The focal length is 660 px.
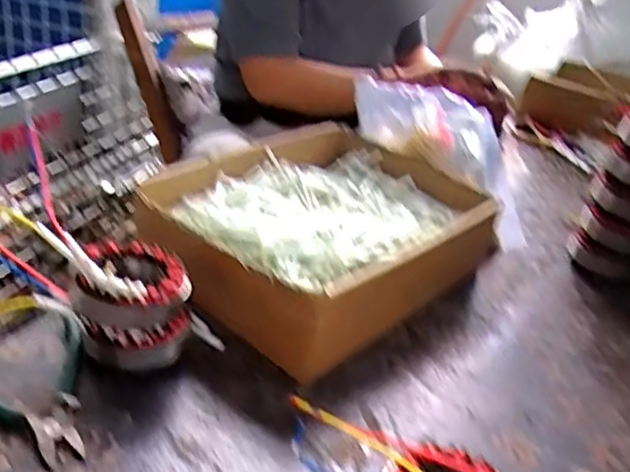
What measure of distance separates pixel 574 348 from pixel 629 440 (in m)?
0.116

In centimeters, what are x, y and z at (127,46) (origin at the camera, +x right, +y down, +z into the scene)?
(-34.8, -35.2, 122.1)

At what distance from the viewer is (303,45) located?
1026mm

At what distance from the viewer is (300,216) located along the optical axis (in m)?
0.618

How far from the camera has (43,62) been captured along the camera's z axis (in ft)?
3.520

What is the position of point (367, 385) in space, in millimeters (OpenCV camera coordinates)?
(44, 126, 555)

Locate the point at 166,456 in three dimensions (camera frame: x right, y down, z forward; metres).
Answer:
(-0.105, 0.155, 0.461)

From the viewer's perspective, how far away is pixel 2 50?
1.573 metres

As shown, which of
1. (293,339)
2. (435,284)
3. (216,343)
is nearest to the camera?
(293,339)

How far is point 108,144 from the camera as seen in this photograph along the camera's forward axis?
1.333 m

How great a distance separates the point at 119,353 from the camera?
0.503m

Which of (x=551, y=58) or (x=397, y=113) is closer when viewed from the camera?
(x=397, y=113)

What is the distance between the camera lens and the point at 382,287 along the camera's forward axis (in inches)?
21.52

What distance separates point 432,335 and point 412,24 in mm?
726

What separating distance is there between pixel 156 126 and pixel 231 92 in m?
0.258

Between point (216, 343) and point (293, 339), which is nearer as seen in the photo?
point (293, 339)

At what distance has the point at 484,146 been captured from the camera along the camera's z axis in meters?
0.728

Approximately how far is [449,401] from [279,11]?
25.95 inches

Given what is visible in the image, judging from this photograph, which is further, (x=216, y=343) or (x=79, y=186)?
(x=79, y=186)

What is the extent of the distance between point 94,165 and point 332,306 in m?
0.938

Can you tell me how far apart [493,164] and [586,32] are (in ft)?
2.623

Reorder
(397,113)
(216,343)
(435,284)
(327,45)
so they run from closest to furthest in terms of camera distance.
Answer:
(216,343), (435,284), (397,113), (327,45)

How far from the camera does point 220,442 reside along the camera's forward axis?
1.565 feet
